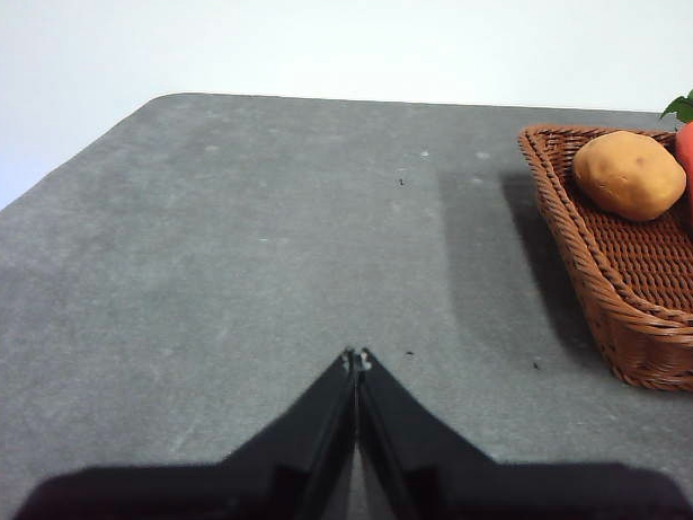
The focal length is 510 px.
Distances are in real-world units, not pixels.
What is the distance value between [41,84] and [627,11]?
0.802 meters

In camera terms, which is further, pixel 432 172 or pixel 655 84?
pixel 655 84

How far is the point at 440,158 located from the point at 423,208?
0.411 ft

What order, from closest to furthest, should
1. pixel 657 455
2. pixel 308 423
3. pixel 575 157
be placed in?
1. pixel 308 423
2. pixel 657 455
3. pixel 575 157

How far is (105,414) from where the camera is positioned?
0.861 feet

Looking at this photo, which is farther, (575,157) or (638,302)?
(575,157)

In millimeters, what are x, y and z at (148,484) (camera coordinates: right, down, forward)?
(-21, 24, 55)

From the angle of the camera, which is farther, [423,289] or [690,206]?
[690,206]

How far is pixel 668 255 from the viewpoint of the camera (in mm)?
377

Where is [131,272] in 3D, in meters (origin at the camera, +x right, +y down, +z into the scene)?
(-0.152, 0.009, 0.366)

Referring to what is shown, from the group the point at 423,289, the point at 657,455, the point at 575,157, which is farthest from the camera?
the point at 575,157

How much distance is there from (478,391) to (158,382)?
0.175 metres

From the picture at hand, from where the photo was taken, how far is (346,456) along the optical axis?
4.42 inches

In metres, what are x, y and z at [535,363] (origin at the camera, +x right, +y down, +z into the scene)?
(0.111, 0.061, 0.298)

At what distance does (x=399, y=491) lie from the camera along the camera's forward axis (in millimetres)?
76

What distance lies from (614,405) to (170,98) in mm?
678

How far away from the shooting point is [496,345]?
310 mm

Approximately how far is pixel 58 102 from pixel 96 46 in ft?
0.344

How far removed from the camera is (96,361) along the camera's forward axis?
29.3 cm

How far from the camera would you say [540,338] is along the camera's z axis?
1.036 ft

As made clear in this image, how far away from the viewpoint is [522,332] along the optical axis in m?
0.321

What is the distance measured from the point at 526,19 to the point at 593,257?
19.98 inches

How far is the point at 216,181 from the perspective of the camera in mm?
495
